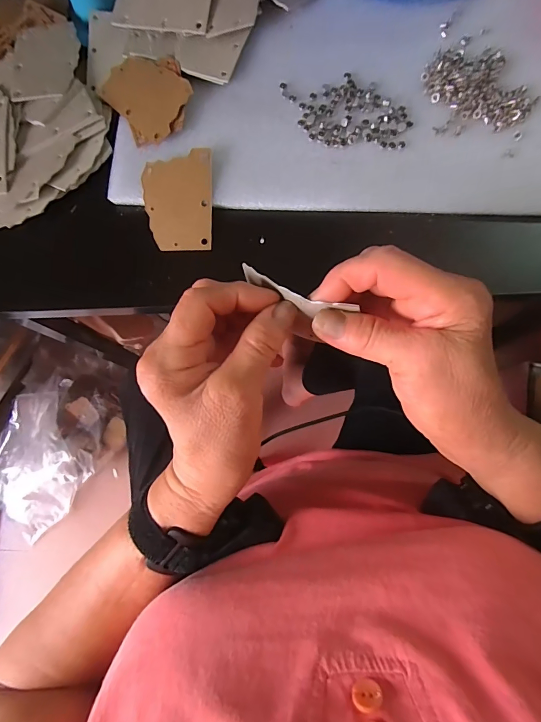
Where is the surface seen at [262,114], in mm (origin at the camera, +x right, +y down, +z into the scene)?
(-7, -202, 307)

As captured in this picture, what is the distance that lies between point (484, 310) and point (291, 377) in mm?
748

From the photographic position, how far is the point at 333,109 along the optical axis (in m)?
0.301

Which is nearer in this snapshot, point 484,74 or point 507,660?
point 507,660

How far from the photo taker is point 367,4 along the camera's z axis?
1.027ft

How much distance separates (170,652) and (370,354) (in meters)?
0.185

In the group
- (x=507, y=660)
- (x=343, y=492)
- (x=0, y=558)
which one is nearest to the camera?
(x=507, y=660)

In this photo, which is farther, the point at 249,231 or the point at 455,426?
the point at 249,231

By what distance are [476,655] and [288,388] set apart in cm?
78.5

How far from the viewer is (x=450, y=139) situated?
29.2 cm

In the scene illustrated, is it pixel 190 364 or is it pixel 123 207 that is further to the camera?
pixel 123 207

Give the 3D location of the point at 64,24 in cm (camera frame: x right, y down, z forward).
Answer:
(-18.3, -29.9, 33.3)

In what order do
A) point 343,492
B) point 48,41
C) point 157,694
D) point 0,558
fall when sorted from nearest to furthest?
point 157,694 < point 343,492 < point 48,41 < point 0,558

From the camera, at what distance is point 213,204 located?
29.6 centimetres

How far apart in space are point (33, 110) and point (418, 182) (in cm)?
31.9

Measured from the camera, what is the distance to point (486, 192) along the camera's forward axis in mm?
285

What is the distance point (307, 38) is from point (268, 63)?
0.039 m

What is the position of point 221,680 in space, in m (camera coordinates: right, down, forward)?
(-0.023, 0.149, 0.175)

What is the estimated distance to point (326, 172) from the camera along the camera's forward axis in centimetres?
29.4

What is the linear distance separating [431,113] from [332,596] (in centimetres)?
34.9

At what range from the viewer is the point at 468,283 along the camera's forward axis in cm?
18.1

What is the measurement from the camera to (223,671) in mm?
178

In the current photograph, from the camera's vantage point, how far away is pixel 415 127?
0.969 feet
